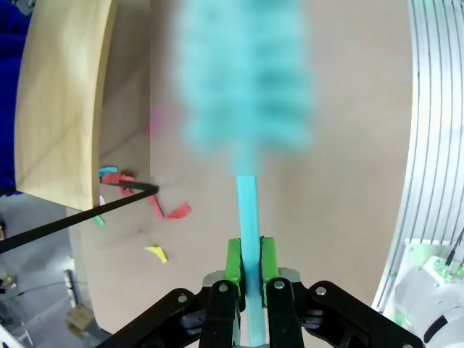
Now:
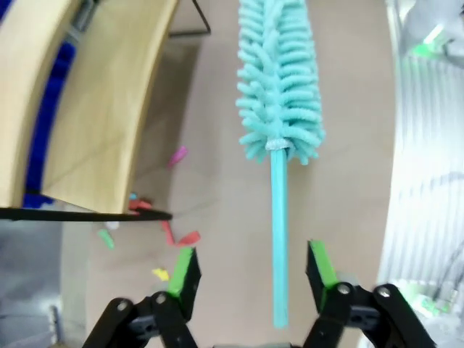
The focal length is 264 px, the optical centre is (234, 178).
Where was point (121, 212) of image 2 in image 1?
[92, 206]
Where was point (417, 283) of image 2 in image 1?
[429, 243]
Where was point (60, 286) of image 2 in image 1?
[71, 249]
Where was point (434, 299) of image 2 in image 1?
[447, 261]
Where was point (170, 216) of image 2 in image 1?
[156, 188]
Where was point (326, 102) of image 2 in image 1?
[328, 43]
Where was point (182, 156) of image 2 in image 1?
[161, 119]
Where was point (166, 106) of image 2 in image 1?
[137, 63]
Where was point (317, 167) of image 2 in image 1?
[320, 123]
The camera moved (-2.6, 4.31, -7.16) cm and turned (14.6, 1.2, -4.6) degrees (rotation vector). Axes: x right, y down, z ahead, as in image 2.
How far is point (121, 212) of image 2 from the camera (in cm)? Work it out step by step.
Same point in image 1: (92, 206)
Lens distortion: too large to triangulate
Depth by eye ≈ 33.7 cm
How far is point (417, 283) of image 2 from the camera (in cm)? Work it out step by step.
Same point in image 1: (429, 243)
Lens distortion: too large to triangulate
Depth by eye ≈ 48.1 cm
